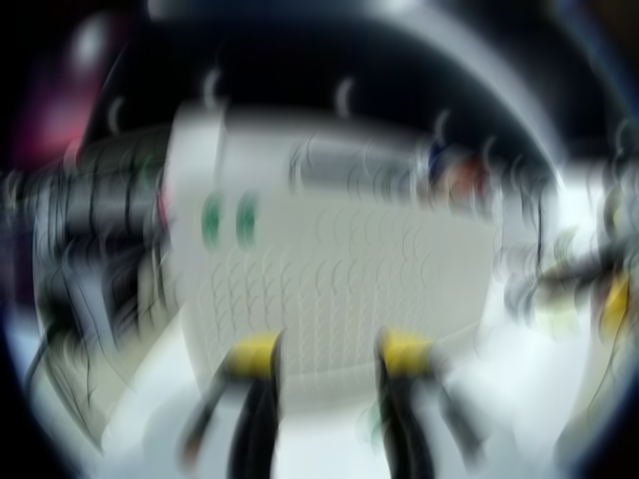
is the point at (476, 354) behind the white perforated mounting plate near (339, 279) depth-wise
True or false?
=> true
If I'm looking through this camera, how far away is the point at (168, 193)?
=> 195.8 centimetres
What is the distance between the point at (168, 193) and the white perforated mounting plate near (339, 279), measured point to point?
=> 259.0 centimetres
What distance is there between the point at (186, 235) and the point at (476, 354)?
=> 66.8 centimetres
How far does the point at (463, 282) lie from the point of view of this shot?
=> 41.2 centimetres
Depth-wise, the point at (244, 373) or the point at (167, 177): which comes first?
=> the point at (244, 373)
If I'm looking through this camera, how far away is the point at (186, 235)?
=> 25.4 centimetres
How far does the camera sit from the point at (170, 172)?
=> 194.1 centimetres
